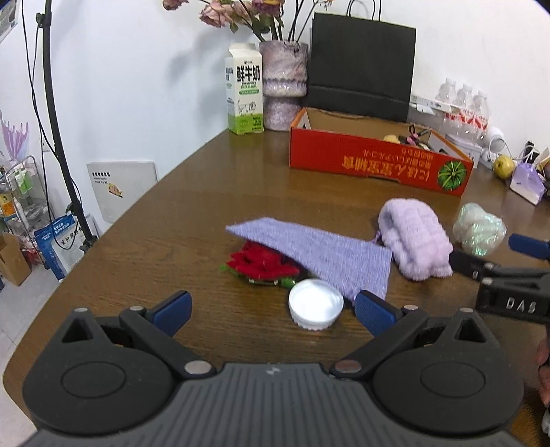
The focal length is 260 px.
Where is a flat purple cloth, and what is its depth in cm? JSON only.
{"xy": [316, 254], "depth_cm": 19.9}
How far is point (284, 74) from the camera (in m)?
0.526
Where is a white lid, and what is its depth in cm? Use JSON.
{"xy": [315, 304], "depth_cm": 17.7}
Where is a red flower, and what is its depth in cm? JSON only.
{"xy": [261, 263], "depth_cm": 18.8}
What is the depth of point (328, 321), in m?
0.169
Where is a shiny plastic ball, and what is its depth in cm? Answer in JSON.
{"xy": [480, 229], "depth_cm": 21.5}
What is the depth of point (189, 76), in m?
0.672
